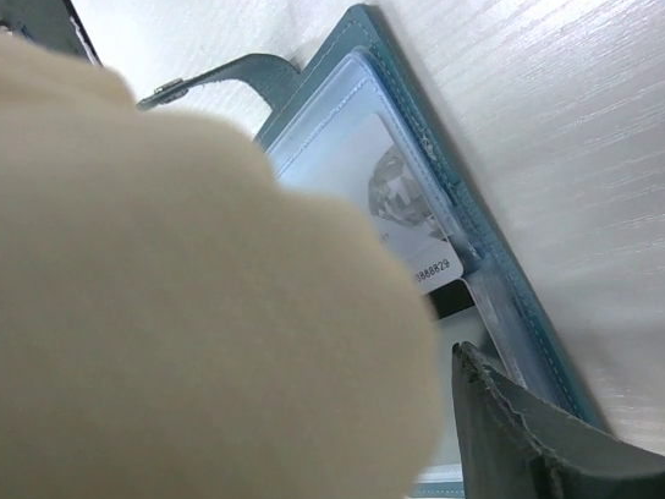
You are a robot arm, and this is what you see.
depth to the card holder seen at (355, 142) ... 6 inches
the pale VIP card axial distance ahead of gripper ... 2 inches
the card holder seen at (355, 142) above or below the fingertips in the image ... above
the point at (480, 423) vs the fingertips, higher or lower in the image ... lower
